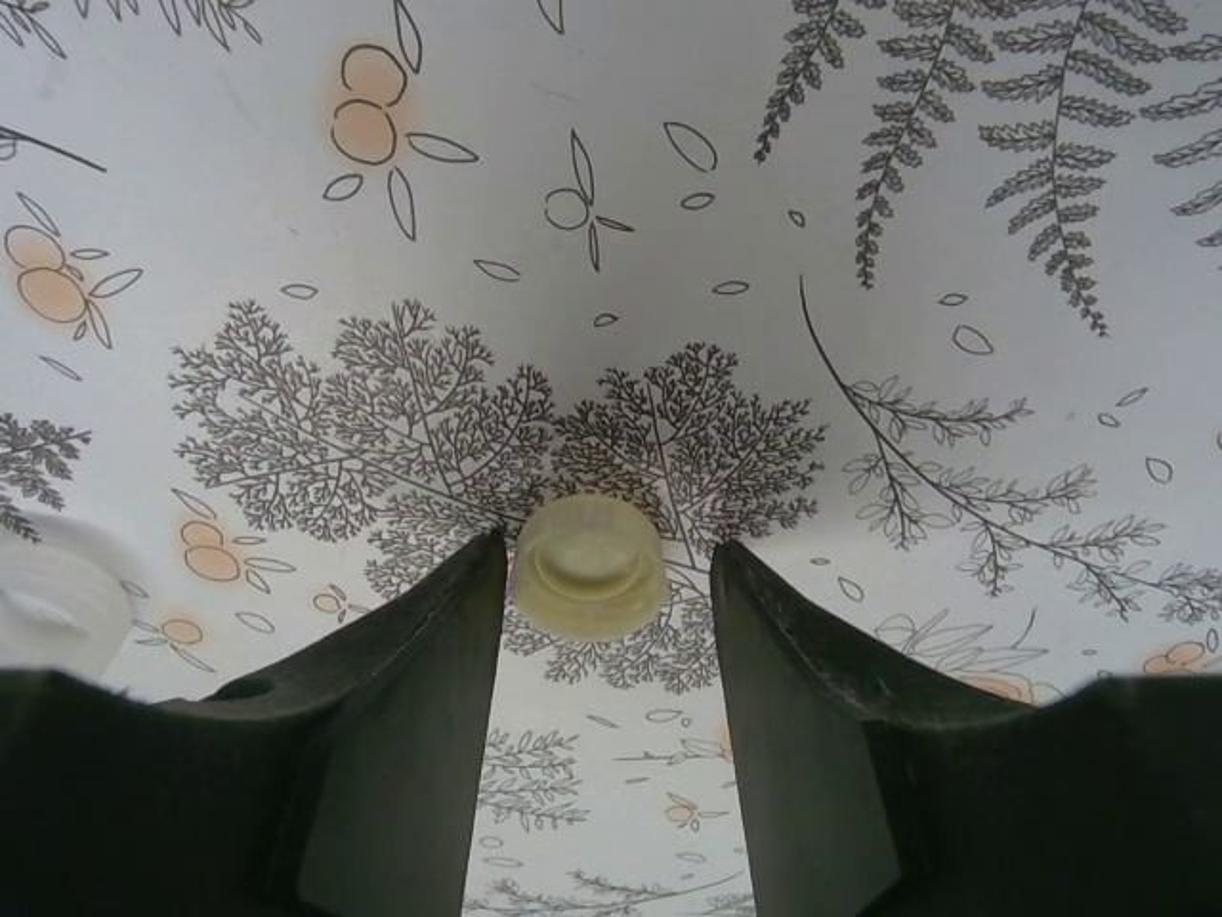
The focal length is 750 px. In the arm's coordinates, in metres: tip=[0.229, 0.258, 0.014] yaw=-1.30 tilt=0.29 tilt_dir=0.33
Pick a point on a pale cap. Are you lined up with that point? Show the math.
Pale cap: pixel (589, 560)
Spot straight below the gripper: (605, 552)
Gap right in the image ≈ -0.003 m
Gap up in the image ≈ -0.001 m
Image right, in the arm's axes = (cos(yaw), sin(yaw)) = (cos(-1.30), sin(-1.30)) = (0.267, -0.964)
Image up, in the arm's axes = (-sin(yaw), cos(yaw)) = (0.964, 0.267)
Move = gap right * image right + gap up * image up = -0.003 * (0.267, -0.964) + (-0.001) * (0.964, 0.267) = (-0.002, 0.003) m
New position = tip + move = (0.229, 0.258) + (-0.002, 0.003) = (0.227, 0.261) m
Length of the move = sqrt((-0.002)^2 + 0.003^2) = 0.004 m
Lined up (within 0.02 m)? 0.004 < 0.02, so yes
